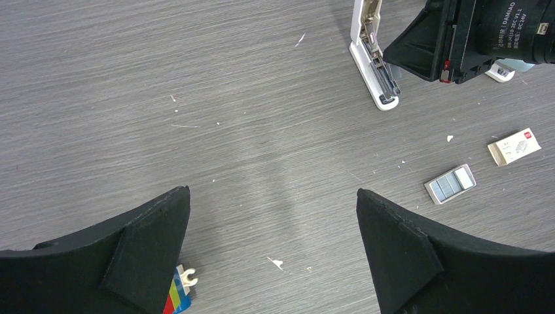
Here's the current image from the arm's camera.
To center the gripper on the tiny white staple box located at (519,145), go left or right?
Pretty sure it's right.
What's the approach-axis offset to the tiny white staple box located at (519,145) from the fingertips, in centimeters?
That'd be 16.5 cm.
